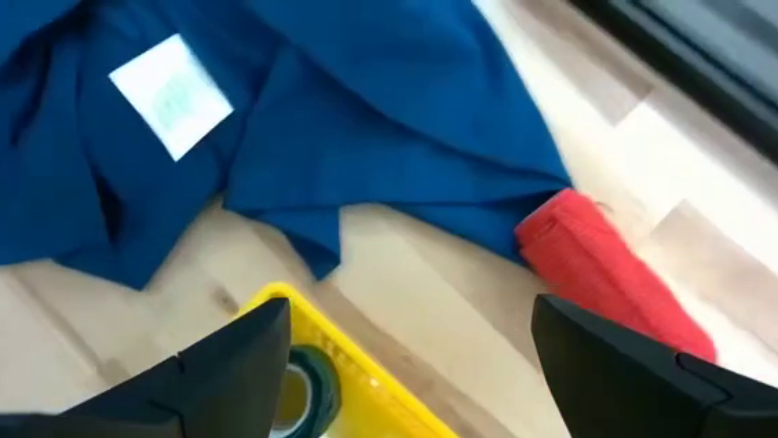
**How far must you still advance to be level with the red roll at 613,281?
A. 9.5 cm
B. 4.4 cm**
A. 9.5 cm

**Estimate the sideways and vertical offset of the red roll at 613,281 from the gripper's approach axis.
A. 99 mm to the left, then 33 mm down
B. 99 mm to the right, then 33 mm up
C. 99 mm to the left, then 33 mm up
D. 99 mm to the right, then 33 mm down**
D. 99 mm to the right, then 33 mm down

